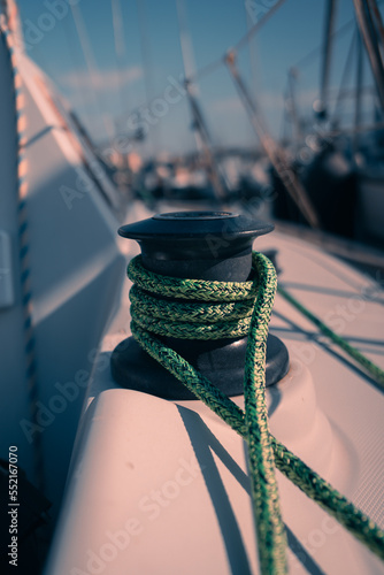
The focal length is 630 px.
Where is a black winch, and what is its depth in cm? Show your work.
Location: (196, 262)
Endpoints: (189, 398), (202, 212)
Span in pixels = √((202 − 189)² + (398 − 212)²) = 186 px
Physical span ≈ 14.5 cm
Depth = focal length × physical span ÷ span in pixels = 630 × 14.5 ÷ 186 = 49.1 cm
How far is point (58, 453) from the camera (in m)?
0.614
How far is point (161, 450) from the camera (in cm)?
45.1
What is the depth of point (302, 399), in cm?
49.1
